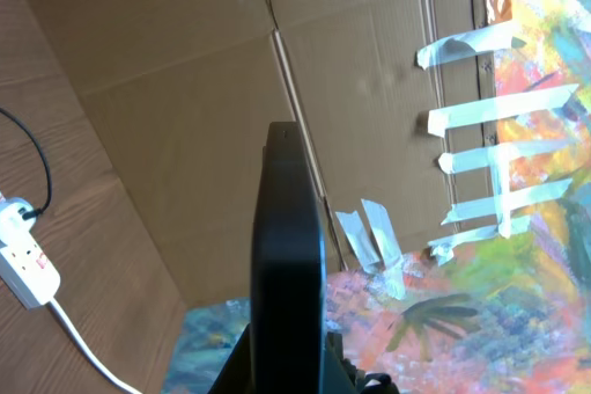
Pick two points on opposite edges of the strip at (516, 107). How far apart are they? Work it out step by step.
True size: about 33.2 cm
Opposite edges: (428, 125), (569, 97)
Size in the image = sqrt((569 - 428)^2 + (125 - 97)^2) = 144 px
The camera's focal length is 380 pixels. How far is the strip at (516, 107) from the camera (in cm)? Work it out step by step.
Depth = focal length * true size / size in the image = 380 * 33.2 / 144 = 87.6 cm
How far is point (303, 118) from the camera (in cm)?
84.5
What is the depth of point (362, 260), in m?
1.011
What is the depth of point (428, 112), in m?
0.850
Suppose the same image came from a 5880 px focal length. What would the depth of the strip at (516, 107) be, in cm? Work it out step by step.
Depth = focal length * true size / size in the image = 5880 * 33.2 / 144 = 1355.7 cm
